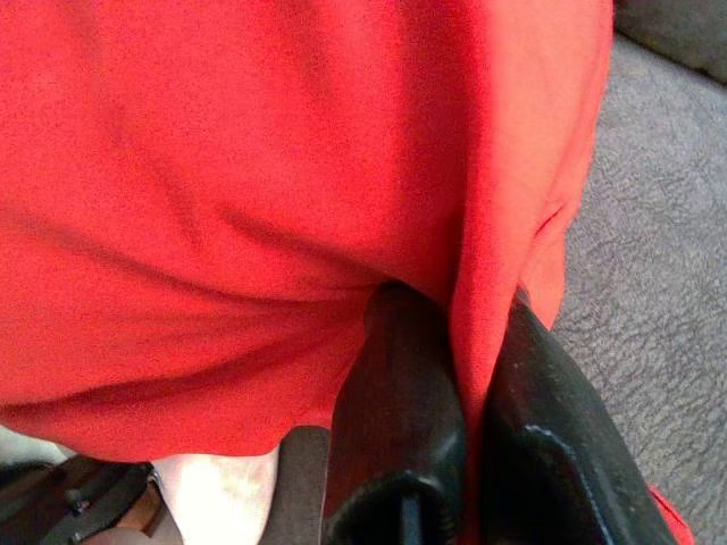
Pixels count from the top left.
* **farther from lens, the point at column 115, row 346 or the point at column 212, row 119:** The point at column 115, row 346
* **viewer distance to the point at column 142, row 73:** 7.1 cm
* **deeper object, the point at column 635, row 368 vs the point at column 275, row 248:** The point at column 635, row 368
